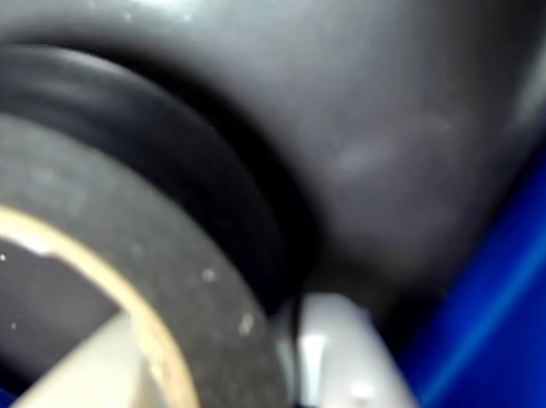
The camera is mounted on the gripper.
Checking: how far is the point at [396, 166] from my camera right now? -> The point at [396, 166] sits about 0.115 m away.
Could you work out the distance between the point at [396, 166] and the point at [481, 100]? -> About 0.032 m apart.
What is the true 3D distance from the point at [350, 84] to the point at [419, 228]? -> About 0.056 m apart.
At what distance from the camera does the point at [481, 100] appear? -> The depth is 0.110 m.
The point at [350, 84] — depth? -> The point at [350, 84] sits about 0.110 m away.
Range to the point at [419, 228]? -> Somewhere near 0.120 m.
